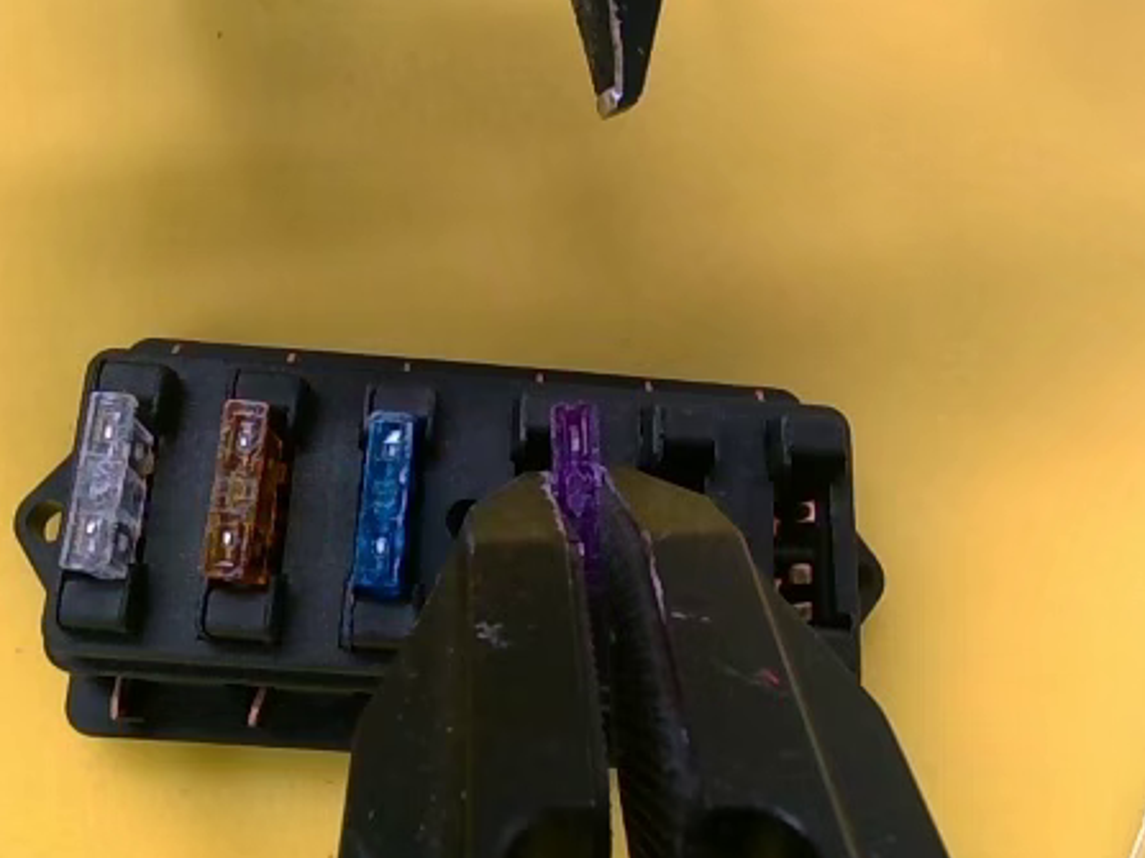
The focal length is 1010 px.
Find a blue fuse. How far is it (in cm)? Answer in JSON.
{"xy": [390, 505], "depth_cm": 11.5}
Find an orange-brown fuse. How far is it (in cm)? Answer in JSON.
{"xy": [244, 493], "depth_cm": 11.4}
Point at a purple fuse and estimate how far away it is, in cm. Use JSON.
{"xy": [577, 477], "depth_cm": 10.1}
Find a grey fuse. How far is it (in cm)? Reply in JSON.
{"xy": [108, 482], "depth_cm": 11.3}
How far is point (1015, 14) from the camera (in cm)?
16.9
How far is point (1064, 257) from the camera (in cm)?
15.7
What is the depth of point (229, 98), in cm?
15.5
